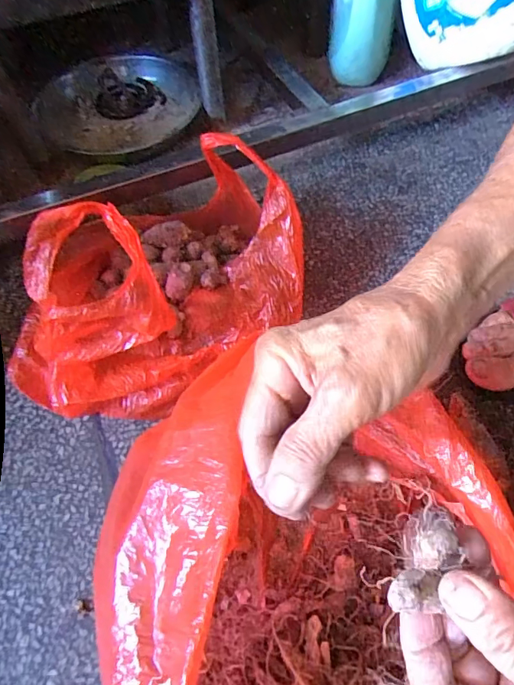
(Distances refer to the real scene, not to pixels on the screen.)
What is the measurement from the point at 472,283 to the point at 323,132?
34.6cm

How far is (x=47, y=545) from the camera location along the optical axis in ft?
1.09

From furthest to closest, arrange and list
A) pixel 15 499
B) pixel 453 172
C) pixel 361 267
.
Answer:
pixel 453 172
pixel 361 267
pixel 15 499

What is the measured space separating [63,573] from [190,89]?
1.883 feet

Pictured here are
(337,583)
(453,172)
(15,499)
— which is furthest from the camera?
(453,172)

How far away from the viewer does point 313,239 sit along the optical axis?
0.48 metres

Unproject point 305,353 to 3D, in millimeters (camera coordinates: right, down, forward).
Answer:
(22, 5, 205)

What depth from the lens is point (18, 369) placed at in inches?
14.50

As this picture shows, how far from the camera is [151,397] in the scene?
36.3 centimetres

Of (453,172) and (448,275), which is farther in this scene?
(453,172)

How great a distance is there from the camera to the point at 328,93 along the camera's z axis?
24.48 inches

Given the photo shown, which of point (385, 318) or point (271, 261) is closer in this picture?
point (385, 318)

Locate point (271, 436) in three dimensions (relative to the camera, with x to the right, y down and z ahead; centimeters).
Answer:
(0.7, 4.4, 20.9)

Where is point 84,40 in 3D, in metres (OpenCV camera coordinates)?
(-0.210, -0.368, 0.550)

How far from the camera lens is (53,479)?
1.170ft

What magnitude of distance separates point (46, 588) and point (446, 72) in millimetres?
645

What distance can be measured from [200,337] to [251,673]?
23.1cm

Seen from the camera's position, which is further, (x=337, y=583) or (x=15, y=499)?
(x=15, y=499)

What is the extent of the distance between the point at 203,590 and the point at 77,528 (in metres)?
0.18

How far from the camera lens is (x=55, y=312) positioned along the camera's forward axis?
286mm

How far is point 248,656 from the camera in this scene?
0.26 m

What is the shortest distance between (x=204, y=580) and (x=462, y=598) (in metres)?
0.11

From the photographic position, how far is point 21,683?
29.1cm
